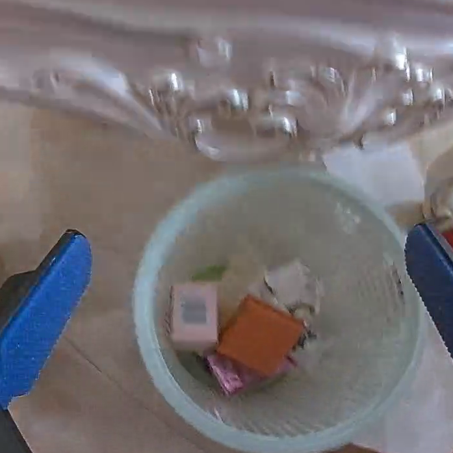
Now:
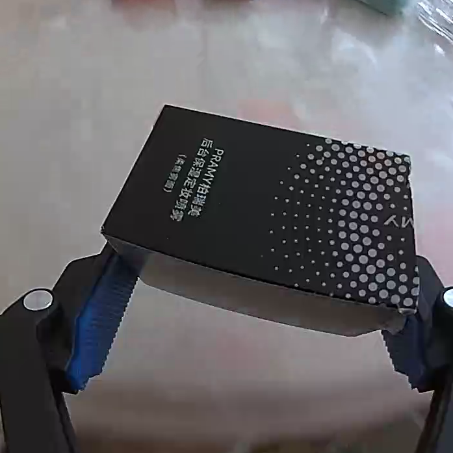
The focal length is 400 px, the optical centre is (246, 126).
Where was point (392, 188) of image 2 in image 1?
moved
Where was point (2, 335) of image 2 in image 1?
on the gripper
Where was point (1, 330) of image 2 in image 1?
on the gripper
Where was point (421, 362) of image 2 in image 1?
on the gripper
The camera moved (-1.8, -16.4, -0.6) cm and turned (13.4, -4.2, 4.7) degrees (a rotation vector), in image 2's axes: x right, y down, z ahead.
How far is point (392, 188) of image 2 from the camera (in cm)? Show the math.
Same point in image 1: it moved, so can't triangulate
Estimated depth ≈ 8.7 cm
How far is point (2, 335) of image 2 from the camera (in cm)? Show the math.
Same point in image 1: it moves with the camera, so can't triangulate
Estimated depth ≈ 6.1 cm
